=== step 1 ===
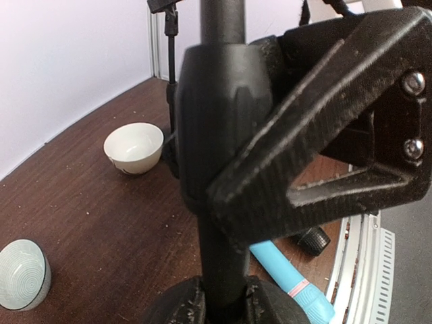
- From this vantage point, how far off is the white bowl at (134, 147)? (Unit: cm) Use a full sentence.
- Looking through the camera, the white bowl at (134, 147) is about 45.4 cm away.
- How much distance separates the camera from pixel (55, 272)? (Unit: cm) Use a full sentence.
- Pixel (55, 272) appears at a camera distance of 27.0 cm.
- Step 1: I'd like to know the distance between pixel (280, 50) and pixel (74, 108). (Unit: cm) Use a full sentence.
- distance from pixel (280, 50) to pixel (74, 108) is roughly 66.2 cm
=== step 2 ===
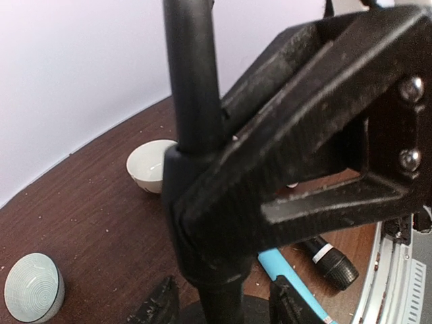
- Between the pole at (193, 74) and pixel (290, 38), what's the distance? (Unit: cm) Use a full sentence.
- The distance of the pole at (193, 74) from pixel (290, 38) is about 5.2 cm.
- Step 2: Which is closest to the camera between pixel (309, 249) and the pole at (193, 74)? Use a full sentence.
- Weighing pixel (309, 249) against the pole at (193, 74) for camera distance, the nearer is the pole at (193, 74).
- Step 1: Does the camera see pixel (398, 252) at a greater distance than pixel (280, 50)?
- yes
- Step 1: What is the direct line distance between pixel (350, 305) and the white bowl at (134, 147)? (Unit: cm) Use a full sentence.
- The real-world distance between pixel (350, 305) and the white bowl at (134, 147) is approximately 49.7 cm.
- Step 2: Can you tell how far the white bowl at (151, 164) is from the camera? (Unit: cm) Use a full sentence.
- The camera is separated from the white bowl at (151, 164) by 44.7 cm.
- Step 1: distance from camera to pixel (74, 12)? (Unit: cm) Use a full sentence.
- Measured from the camera, pixel (74, 12) is 41.7 cm away.
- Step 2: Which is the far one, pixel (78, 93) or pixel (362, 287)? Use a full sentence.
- Of pixel (78, 93) and pixel (362, 287), the more distant from the viewpoint is pixel (78, 93).
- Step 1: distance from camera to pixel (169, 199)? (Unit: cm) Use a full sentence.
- The distance from the camera to pixel (169, 199) is 39.6 cm.
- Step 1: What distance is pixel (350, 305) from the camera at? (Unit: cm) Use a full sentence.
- In camera coordinates, pixel (350, 305) has a depth of 26.8 cm.
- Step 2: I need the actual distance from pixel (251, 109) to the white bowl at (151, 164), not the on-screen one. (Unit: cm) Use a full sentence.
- As the crow flies, pixel (251, 109) to the white bowl at (151, 164) is 40.6 cm.
